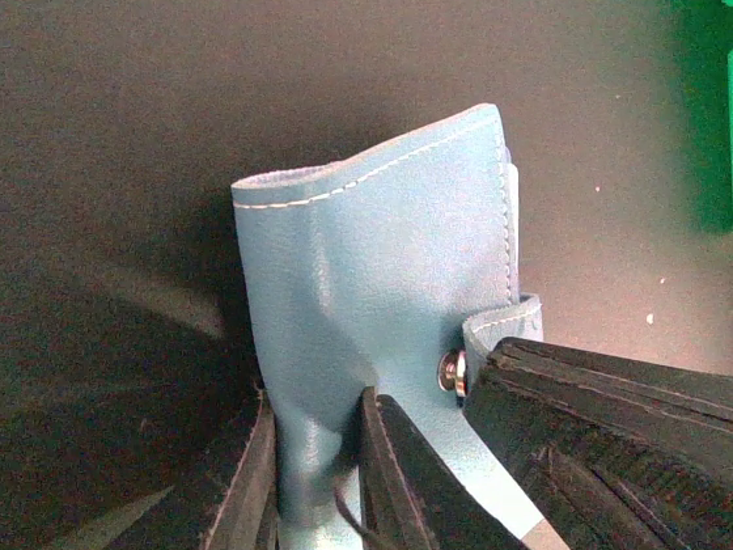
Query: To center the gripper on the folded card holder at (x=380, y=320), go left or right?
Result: right
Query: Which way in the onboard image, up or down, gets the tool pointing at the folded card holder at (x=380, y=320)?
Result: up
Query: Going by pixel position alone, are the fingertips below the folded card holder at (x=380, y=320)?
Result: yes
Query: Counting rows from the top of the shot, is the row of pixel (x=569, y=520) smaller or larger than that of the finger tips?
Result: larger
